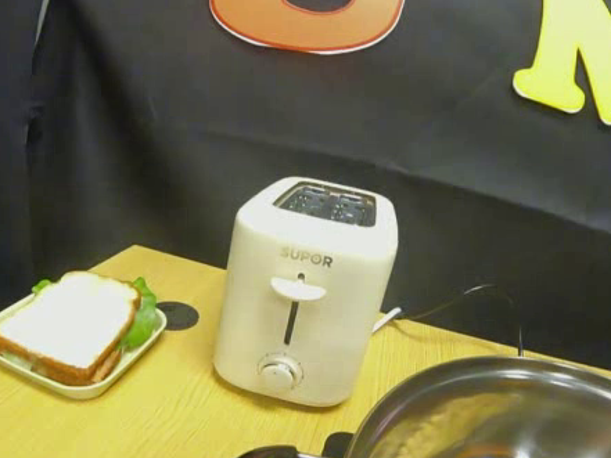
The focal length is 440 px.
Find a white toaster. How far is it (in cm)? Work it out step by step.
Pixel: (313, 238)
Endpoints: (228, 271), (380, 309)
Apparent size = √((380 - 228)² + (309 - 271)²) = 157 px
Real size ≈ 11.2 cm
Depth = focal length × real size / apparent size = 440 × 11.2 / 157 = 31.4 cm
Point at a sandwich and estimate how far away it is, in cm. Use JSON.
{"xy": [85, 321], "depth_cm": 32.6}
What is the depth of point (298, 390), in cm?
33.7
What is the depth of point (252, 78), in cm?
52.6
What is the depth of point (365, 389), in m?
0.38
